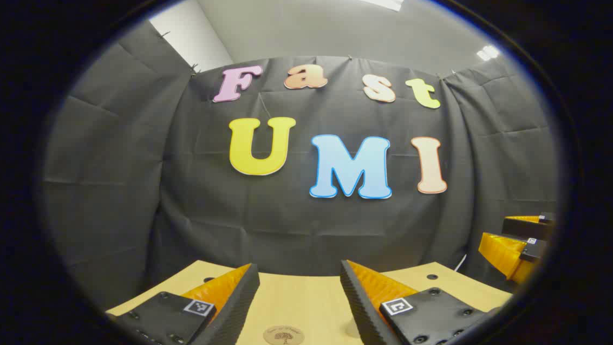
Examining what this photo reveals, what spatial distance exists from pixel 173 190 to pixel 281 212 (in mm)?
682

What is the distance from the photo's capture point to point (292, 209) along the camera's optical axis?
80.4cm

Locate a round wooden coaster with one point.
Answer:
(283, 336)

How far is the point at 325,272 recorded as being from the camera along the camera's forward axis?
0.727 meters

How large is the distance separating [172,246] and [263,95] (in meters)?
1.197

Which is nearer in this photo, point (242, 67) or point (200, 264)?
point (200, 264)

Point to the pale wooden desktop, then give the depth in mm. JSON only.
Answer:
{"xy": [306, 295], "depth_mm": 479}

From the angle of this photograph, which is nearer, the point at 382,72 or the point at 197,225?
the point at 197,225

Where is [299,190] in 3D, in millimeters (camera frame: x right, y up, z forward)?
(-35, -97, 825)

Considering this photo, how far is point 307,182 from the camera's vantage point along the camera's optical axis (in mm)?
833

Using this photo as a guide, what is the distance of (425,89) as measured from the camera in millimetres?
851

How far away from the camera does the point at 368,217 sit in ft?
2.543

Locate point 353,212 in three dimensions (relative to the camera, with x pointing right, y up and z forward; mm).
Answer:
(227, -211, 786)

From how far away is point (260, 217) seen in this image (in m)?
0.795

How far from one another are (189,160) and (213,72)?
82.7 centimetres

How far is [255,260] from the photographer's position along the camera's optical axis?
737 millimetres

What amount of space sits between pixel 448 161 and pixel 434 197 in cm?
26.7

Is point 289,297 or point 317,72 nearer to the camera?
point 289,297

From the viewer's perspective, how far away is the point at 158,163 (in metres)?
0.793
